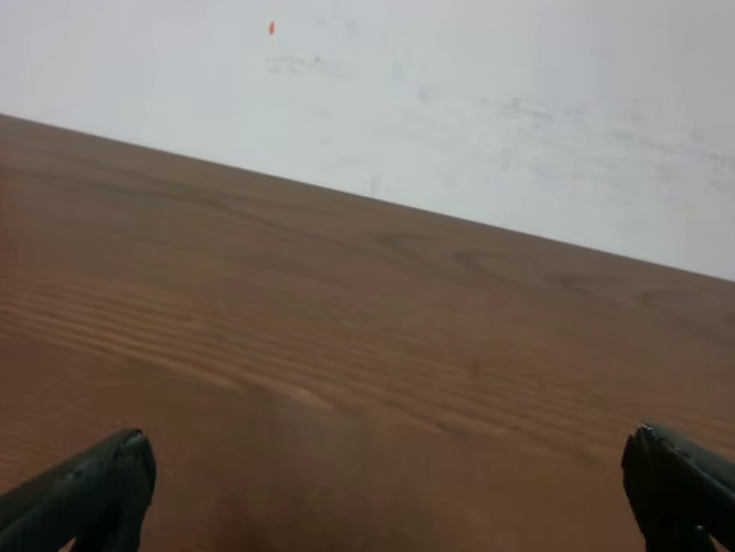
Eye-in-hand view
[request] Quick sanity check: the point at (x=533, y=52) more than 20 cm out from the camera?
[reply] Yes
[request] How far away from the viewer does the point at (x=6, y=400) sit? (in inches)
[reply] 11.2 in
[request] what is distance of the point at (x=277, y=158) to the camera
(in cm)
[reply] 58.8 cm
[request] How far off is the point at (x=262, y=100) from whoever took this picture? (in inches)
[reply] 21.8 in
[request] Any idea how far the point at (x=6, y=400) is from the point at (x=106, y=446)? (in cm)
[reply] 26.1 cm
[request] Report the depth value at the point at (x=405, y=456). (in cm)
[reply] 29.9 cm
